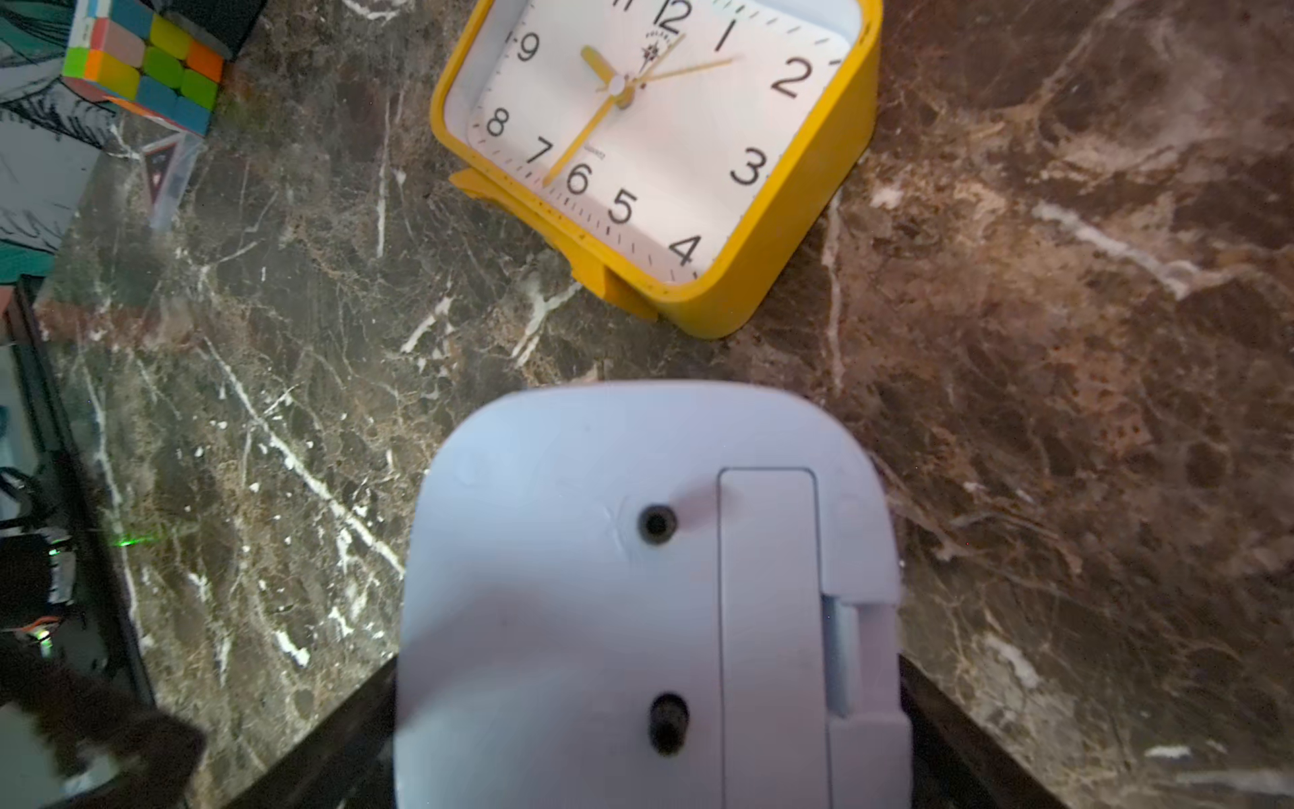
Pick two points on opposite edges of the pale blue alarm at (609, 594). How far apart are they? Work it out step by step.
Real span ≈ 8.7 cm
Edges: (404, 594), (900, 594)
Span in pixels = 900 − 404 = 496 px
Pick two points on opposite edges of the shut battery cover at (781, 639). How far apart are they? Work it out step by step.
Real span ≈ 1.7 cm
Edges: (722, 641), (823, 639)
Span in pixels = √((823 − 722)² + (641 − 639)²) = 101 px
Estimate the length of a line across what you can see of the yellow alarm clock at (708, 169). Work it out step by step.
Real span ≈ 13.6 cm
Edges: (468, 169), (850, 169)
Span in pixels = 850 − 468 = 382 px
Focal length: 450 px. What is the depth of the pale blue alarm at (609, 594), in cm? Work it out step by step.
Distance = focal length × real span ÷ span in pixels = 450 × 8.7 ÷ 496 = 7.9 cm
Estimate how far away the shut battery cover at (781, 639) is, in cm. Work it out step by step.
Distance = focal length × real span ÷ span in pixels = 450 × 1.7 ÷ 101 = 7.6 cm
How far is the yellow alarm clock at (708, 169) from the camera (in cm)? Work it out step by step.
Distance = focal length × real span ÷ span in pixels = 450 × 13.6 ÷ 382 = 16.0 cm
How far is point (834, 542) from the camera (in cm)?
7.8
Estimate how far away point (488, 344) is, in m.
0.215
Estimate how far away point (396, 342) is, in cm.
23.9
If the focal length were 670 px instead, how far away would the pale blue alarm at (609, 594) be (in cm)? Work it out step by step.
Distance = focal length × real span ÷ span in pixels = 670 × 8.7 ÷ 496 = 11.8 cm
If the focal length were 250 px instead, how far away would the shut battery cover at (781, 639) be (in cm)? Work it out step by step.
Distance = focal length × real span ÷ span in pixels = 250 × 1.7 ÷ 101 = 4.2 cm
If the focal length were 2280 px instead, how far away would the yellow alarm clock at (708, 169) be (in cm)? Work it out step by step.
Distance = focal length × real span ÷ span in pixels = 2280 × 13.6 ÷ 382 = 81.2 cm
